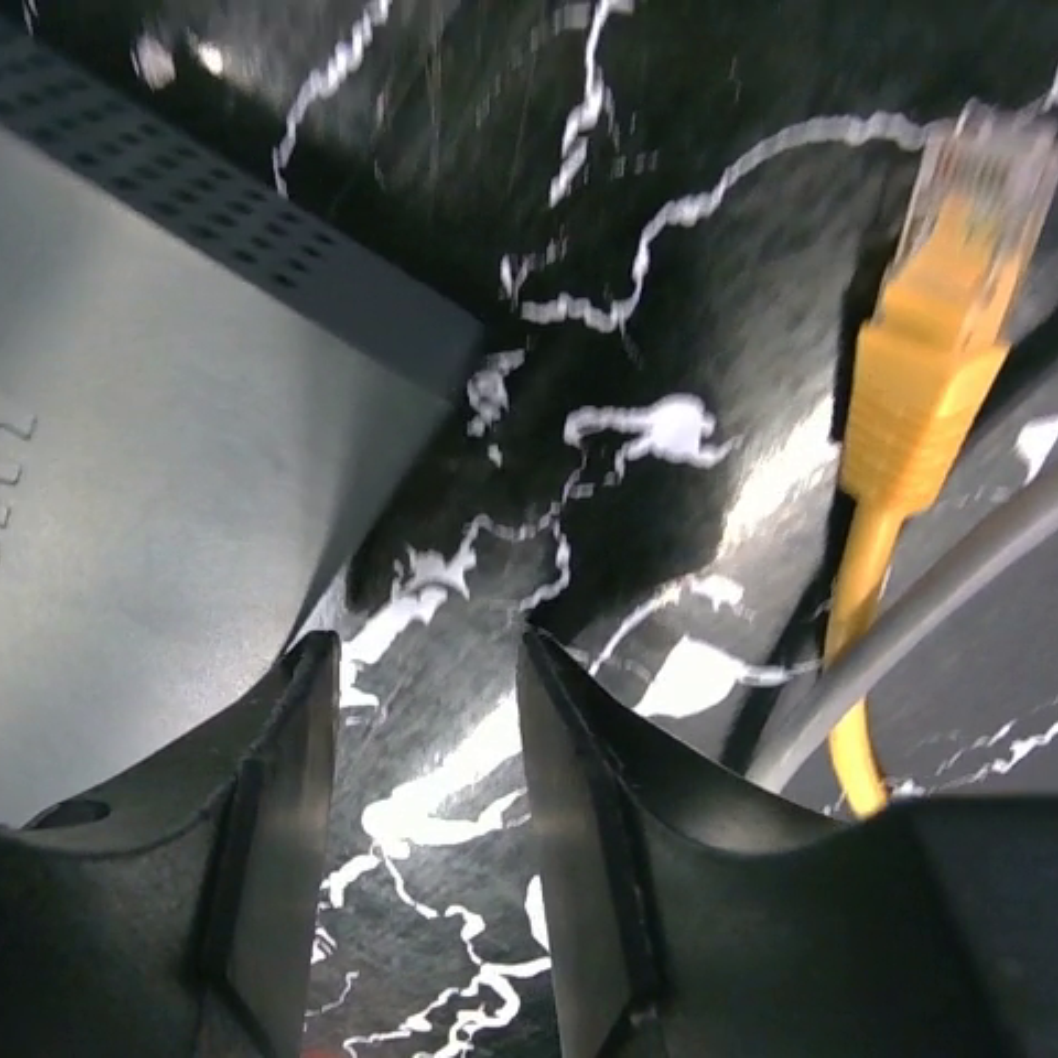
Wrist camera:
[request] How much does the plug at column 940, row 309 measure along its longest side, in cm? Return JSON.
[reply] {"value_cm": 4.5}
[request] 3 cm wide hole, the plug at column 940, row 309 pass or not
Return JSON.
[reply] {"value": true}
